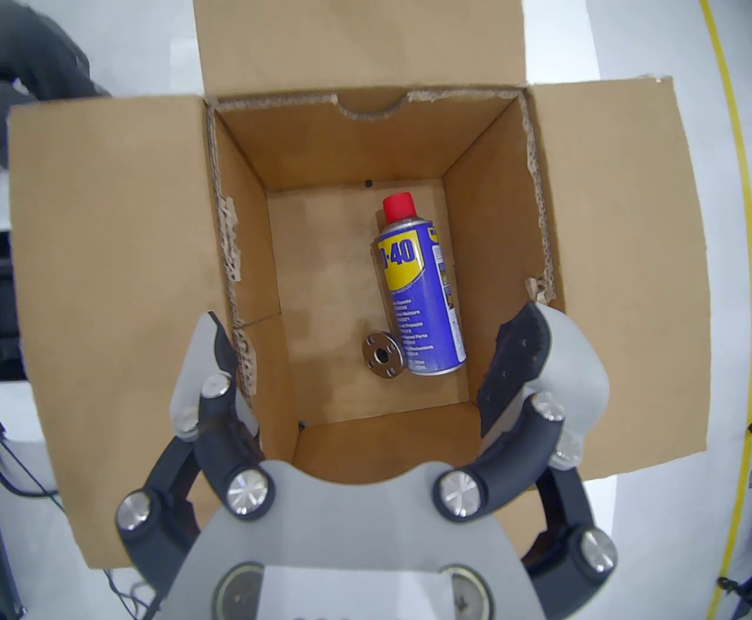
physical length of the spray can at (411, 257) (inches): 8
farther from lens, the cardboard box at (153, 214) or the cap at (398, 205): cap
